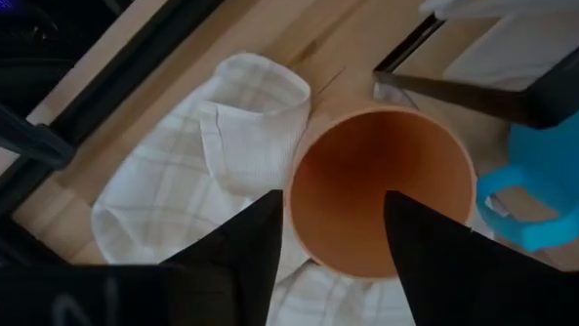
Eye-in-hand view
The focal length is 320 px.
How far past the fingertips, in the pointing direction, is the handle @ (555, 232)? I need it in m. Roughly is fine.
About 0.02 m

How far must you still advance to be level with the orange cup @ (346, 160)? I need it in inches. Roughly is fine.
About 5 in

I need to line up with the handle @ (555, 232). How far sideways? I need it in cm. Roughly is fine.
10 cm to the right

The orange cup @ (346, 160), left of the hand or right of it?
Right

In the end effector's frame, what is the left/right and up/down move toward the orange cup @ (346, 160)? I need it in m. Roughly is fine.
0.02 m to the right, then 0.03 m down

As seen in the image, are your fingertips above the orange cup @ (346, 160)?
No

